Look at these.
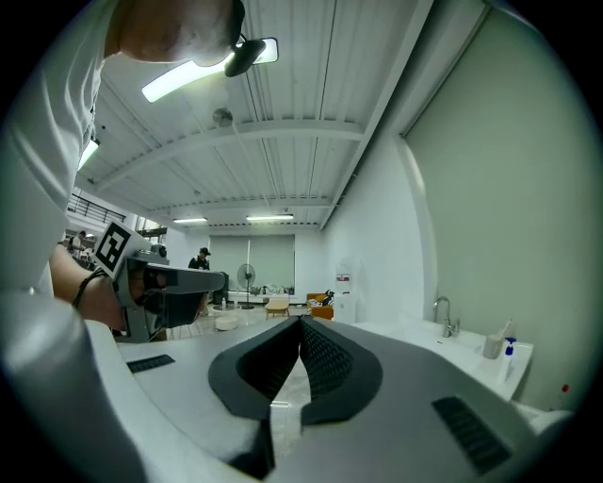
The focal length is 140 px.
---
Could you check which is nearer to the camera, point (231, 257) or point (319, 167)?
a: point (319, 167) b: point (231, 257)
a: point (319, 167)
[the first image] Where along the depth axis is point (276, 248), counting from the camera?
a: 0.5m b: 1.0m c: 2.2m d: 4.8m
d: 4.8m
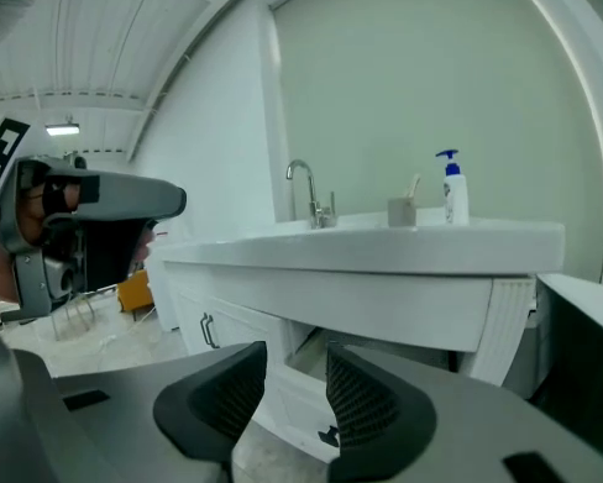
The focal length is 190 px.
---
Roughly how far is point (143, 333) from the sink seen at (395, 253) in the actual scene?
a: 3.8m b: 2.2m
b: 2.2m
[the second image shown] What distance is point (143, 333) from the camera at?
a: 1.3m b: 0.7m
a: 1.3m
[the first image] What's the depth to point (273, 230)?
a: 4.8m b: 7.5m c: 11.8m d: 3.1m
a: 4.8m
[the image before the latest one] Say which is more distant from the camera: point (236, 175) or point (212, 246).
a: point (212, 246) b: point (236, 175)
a: point (212, 246)
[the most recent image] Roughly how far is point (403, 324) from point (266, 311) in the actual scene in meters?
0.2m
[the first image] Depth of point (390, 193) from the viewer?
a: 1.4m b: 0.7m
a: 1.4m
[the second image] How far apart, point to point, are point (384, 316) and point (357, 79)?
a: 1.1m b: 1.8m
a: 1.1m
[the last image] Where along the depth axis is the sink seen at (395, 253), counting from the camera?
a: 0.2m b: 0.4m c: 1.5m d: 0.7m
a: 0.2m
